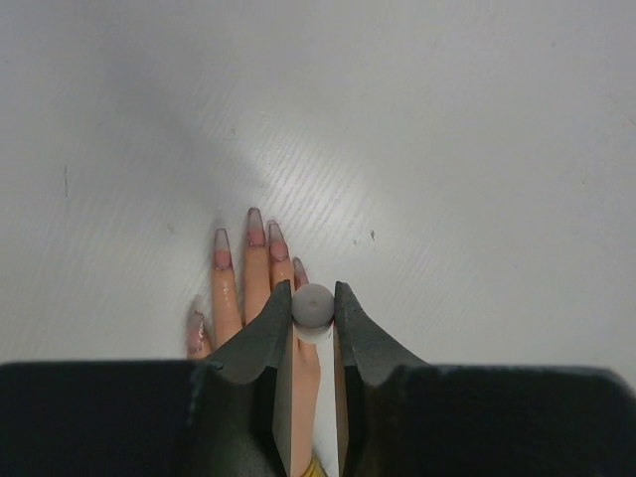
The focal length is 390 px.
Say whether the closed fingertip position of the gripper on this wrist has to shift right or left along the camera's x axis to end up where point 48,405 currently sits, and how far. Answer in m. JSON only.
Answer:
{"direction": "left", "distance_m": 0.021}

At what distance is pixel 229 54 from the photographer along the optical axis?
20.5 centimetres

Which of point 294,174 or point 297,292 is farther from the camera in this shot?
point 294,174

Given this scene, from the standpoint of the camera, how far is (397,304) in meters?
0.293

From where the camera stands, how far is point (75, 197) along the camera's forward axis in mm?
208

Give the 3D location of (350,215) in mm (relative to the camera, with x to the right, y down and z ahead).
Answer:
(20, -19, 257)

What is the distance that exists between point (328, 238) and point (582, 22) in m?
0.221

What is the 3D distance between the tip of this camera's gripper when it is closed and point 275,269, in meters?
0.095

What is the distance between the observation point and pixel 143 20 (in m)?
0.189

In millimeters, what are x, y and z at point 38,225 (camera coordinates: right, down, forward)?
(-152, -11, 207)

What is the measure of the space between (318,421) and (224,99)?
0.815ft

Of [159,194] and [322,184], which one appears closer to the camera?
[159,194]

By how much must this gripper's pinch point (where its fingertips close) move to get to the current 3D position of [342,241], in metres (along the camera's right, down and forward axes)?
(0.017, -0.019, 0.113)

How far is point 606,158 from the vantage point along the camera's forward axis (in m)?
0.302

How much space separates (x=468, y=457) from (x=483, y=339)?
33.6cm

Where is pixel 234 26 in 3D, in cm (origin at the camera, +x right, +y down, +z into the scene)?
(-4.5, -11.3, 20.1)

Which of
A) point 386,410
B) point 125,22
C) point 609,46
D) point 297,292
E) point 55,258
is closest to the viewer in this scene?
point 386,410

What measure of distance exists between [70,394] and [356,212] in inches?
9.12

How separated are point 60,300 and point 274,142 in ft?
0.508

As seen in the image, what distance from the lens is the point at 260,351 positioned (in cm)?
8.3

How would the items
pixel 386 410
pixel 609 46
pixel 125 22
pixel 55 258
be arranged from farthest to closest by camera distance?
pixel 609 46, pixel 55 258, pixel 125 22, pixel 386 410

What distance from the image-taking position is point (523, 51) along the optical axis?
25.0 centimetres

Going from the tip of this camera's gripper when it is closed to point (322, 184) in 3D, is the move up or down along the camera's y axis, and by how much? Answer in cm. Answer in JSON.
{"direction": "up", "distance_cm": 5.5}

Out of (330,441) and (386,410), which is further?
(330,441)

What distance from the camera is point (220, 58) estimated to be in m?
0.204

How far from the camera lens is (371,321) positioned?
0.101 metres

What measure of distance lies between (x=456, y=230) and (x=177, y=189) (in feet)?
0.633
